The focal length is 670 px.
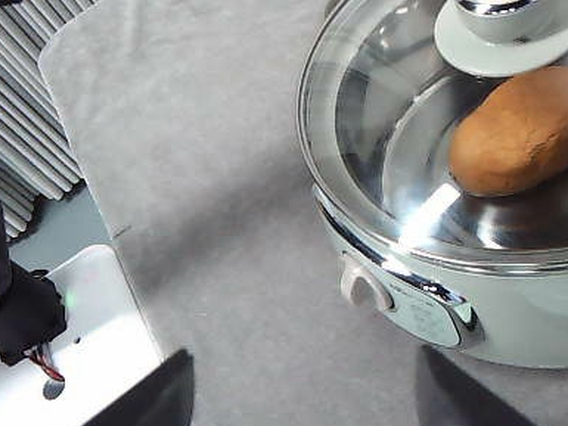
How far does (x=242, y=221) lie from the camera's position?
52.8 centimetres

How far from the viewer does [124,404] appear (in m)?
0.102

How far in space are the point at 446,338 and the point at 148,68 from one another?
45.2 cm

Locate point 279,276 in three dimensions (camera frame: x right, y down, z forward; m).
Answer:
(-0.003, 0.047, 0.488)

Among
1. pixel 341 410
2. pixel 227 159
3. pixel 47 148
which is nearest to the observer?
pixel 341 410

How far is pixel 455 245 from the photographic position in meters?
0.305

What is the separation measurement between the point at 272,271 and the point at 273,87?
0.187 metres

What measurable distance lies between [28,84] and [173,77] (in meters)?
0.978

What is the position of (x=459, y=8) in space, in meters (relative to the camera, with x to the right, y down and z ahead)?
(0.081, -0.094, 0.305)

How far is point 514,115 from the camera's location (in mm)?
361

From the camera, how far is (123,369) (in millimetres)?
497

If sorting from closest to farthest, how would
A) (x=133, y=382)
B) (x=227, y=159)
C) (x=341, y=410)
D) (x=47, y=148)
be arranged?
(x=341, y=410) → (x=133, y=382) → (x=227, y=159) → (x=47, y=148)

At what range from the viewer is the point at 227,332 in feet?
1.577

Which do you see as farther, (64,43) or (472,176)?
(64,43)

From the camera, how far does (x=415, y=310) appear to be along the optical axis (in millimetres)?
342

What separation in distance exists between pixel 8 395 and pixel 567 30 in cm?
46.6

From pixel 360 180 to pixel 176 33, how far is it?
0.390 m

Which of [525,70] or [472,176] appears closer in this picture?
[525,70]

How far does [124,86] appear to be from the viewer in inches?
26.66

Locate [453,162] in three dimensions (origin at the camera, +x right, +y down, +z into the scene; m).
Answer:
(0.099, -0.029, 0.385)

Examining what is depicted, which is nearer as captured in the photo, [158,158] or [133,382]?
[133,382]

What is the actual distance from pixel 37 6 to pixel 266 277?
1148mm

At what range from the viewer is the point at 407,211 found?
0.426 metres
